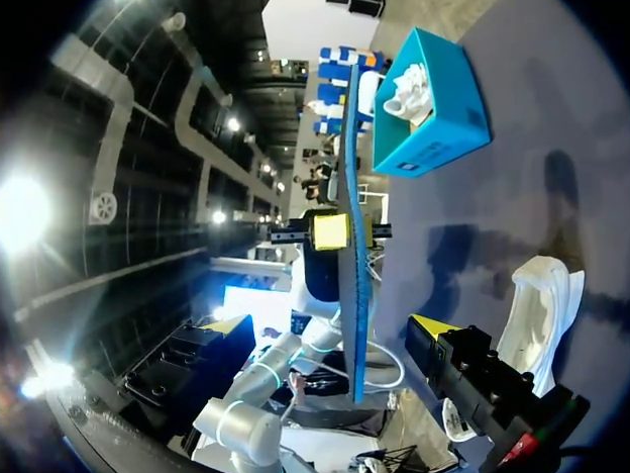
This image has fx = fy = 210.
Q: what depth is pixel (241, 280) at
Report lengths in cm. Digits only.
A: 580
Q: Which is the more faraway one, pixel (301, 70) or pixel (318, 279)?
A: pixel (301, 70)
Q: camera to pixel (226, 180) distance pls
Report lengths in cm. Digits only.
A: 599
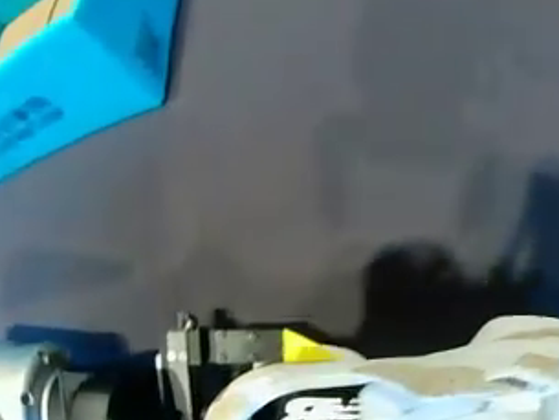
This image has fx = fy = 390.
Q: what depth is pixel (554, 164) at
Report lengths in cm. Digits only.
A: 24
Q: Which is the more faraway one, pixel (422, 182) or pixel (76, 309)?
A: pixel (76, 309)
Q: camera to pixel (343, 10) distance pls
Report lengths in cm. Digits only.
A: 31
